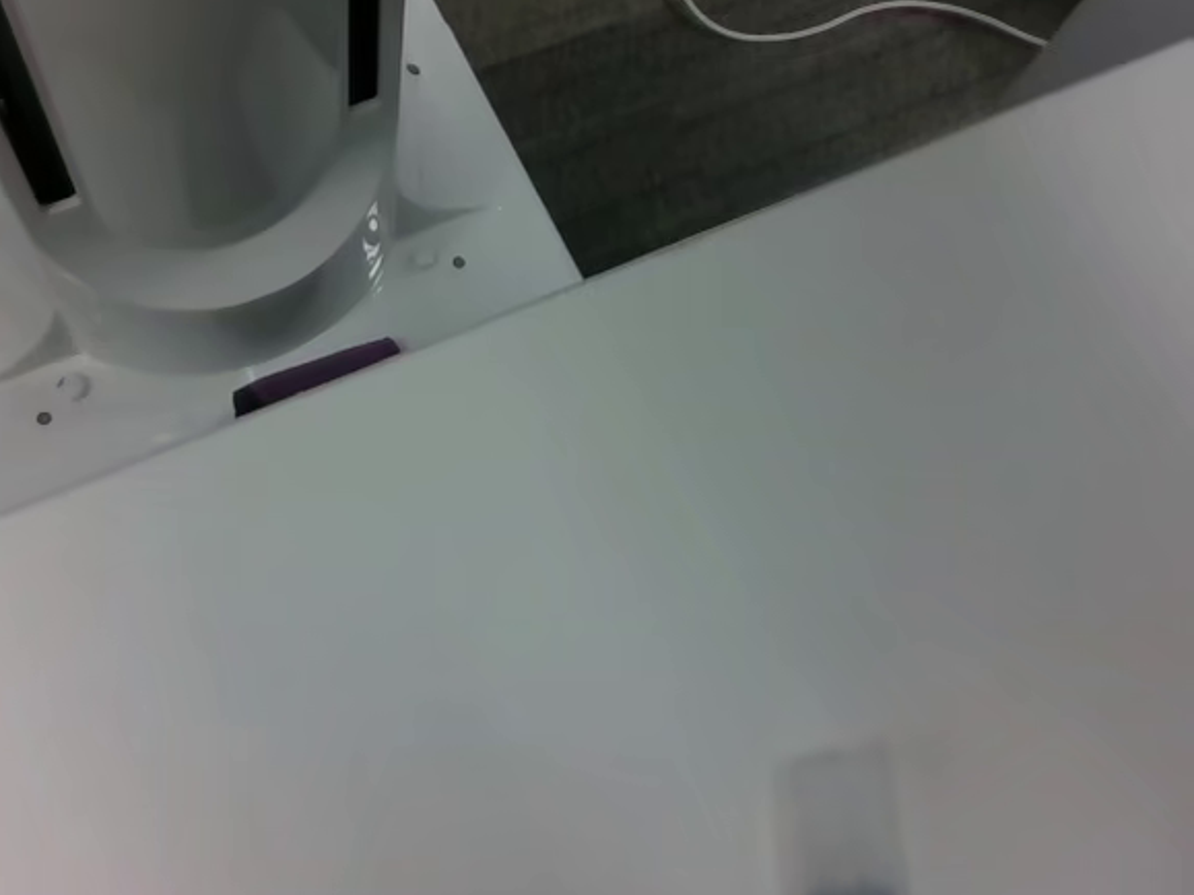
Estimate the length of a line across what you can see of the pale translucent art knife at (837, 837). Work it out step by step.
Actual span ~ 1.9 cm
Edges: (778, 844), (897, 832)
Span in pixels = sqrt((897 - 778)**2 + (844 - 832)**2) = 120 px
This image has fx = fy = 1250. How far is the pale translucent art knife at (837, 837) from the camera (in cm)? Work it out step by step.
Distance from the camera = focal length * actual span / span in pixels = 1250 * 1.9 / 120 = 19.8 cm
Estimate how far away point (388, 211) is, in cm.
72.4
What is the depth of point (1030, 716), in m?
0.205
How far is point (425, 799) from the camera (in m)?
0.188
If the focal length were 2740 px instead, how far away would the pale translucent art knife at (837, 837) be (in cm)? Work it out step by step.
Distance from the camera = focal length * actual span / span in pixels = 2740 * 1.9 / 120 = 43.4 cm
